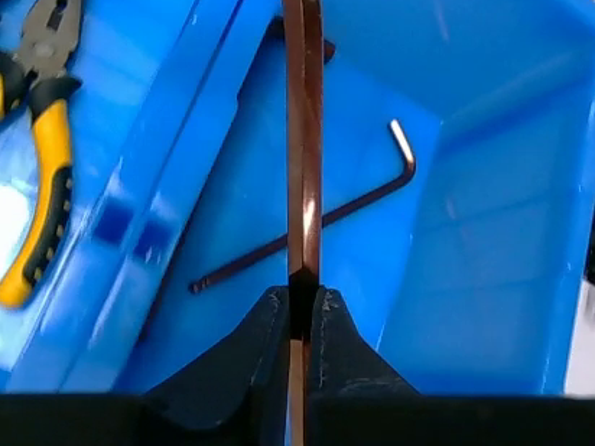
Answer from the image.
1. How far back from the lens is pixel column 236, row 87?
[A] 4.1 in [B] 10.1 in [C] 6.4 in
C
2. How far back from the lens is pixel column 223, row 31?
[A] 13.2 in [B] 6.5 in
B
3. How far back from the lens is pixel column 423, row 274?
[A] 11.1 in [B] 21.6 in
A
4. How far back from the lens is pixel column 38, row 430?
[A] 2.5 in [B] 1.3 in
B
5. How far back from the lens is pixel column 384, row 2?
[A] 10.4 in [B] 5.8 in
A
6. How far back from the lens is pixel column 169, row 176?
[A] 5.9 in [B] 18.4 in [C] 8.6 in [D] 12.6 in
A
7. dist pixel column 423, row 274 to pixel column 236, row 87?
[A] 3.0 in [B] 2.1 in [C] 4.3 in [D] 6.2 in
D
